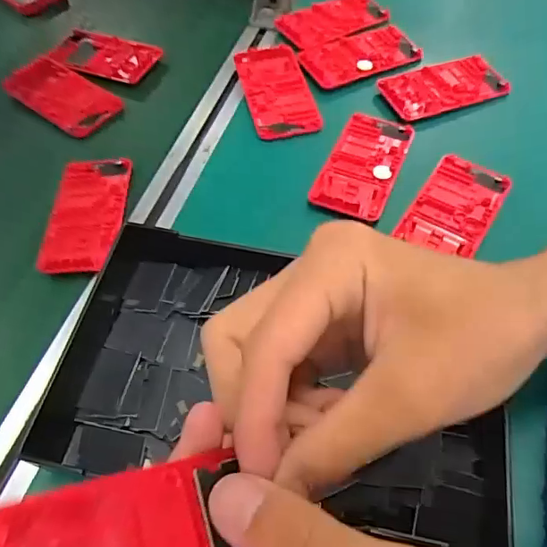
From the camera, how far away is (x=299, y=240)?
2.234 feet

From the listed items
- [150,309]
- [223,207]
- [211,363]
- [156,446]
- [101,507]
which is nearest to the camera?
[101,507]

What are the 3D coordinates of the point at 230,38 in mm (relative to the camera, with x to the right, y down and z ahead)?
(-60, -322, 691)

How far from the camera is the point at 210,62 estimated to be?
719mm

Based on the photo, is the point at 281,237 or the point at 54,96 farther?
the point at 281,237

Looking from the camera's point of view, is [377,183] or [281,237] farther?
[281,237]

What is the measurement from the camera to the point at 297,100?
0.49 metres

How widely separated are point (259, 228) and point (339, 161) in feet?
0.84

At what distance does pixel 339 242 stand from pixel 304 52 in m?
0.40

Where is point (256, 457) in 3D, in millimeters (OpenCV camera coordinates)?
(-6, 59, 161)

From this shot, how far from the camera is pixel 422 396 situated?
169mm

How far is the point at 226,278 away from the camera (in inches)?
13.69

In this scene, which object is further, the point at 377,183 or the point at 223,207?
the point at 223,207

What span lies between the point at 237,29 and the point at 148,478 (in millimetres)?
662

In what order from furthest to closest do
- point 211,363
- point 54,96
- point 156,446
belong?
point 54,96 → point 156,446 → point 211,363

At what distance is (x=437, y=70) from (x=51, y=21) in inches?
17.84

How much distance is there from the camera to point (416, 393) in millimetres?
169

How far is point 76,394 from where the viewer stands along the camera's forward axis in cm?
31.6

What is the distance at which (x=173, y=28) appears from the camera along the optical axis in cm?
67.1

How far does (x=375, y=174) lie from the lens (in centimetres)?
42.9

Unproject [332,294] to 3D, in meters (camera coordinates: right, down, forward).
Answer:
(0.020, 0.007, 0.168)

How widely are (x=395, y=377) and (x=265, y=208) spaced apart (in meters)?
0.51

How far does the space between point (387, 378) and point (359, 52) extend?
17.40 inches
